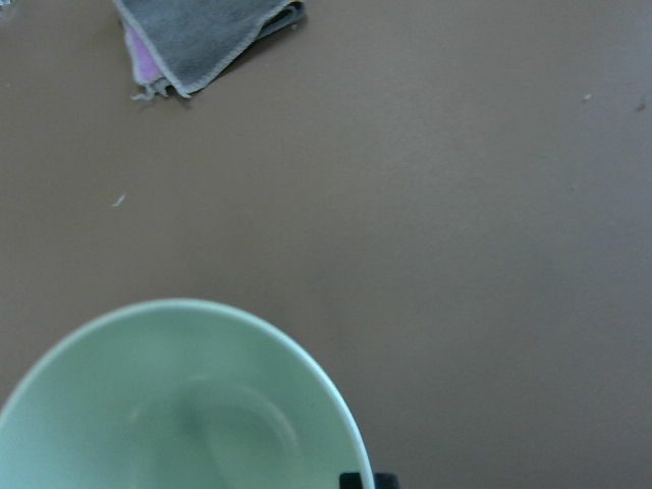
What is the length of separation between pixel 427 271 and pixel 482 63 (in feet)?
0.433

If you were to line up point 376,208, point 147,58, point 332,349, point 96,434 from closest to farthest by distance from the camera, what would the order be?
point 96,434 < point 332,349 < point 376,208 < point 147,58

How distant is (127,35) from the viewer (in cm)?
35.9

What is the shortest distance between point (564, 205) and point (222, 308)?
181mm

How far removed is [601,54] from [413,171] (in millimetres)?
121

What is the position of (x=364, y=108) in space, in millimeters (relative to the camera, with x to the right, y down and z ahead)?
(22, -81, 284)

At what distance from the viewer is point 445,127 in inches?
10.40

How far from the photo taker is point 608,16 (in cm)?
26.6

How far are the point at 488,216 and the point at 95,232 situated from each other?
0.237m

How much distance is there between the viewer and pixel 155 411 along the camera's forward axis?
0.207 m

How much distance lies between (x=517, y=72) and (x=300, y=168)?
5.30 inches

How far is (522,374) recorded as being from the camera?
0.675 feet

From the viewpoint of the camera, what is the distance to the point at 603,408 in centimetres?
19.3

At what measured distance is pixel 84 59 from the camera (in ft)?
1.223

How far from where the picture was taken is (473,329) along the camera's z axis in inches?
8.60

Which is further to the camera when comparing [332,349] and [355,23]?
[355,23]

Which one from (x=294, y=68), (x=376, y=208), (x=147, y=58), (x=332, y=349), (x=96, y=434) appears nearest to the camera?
(x=96, y=434)

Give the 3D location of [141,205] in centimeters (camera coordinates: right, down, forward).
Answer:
(-11.8, -2.4, 29.9)

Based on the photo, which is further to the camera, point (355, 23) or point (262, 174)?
point (355, 23)

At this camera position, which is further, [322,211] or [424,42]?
[424,42]

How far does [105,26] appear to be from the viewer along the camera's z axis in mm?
383

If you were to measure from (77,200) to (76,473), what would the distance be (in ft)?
0.624

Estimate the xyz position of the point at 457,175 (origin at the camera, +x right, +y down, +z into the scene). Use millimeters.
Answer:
(70, -36, 251)
